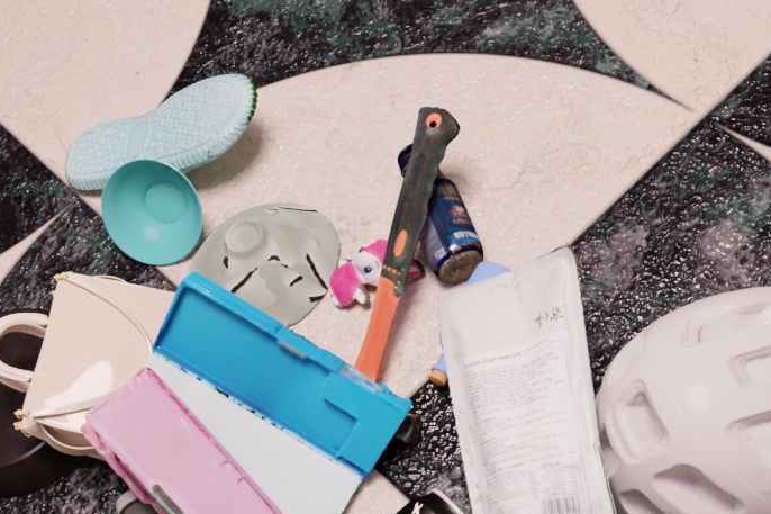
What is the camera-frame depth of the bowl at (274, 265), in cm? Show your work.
Edge pixels: (216, 227), (328, 293)
True size across the line of sight ≈ 14.0 cm
Size in the image = √((328 − 216)² + (293 − 227)²) = 130 px
Focal length ≈ 1030 px
Depth = focal length × true size ÷ size in the image = 1030 × 14.0 ÷ 130 = 110.9 cm
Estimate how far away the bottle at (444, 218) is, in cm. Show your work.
Edge pixels: (410, 145), (462, 283)
True size across the line of sight ≈ 15.4 cm
Size in the image = √((462 − 410)² + (283 − 145)²) = 147 px
Depth = focal length × true size ÷ size in the image = 1030 × 15.4 ÷ 147 = 107.9 cm
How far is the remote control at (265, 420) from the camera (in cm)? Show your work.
Edge pixels: (219, 393), (314, 448)
True size across the line of sight ≈ 11.2 cm
Size in the image = √((314 − 219)² + (448 − 393)²) = 110 px
Depth = focal length × true size ÷ size in the image = 1030 × 11.2 ÷ 110 = 104.9 cm
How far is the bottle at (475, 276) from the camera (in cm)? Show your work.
Edge pixels: (496, 262), (430, 381)
True size across the line of sight ≈ 13.3 cm
Size in the image = √((496 − 430)² + (381 − 262)²) = 136 px
Depth = focal length × true size ÷ size in the image = 1030 × 13.3 ÷ 136 = 100.7 cm
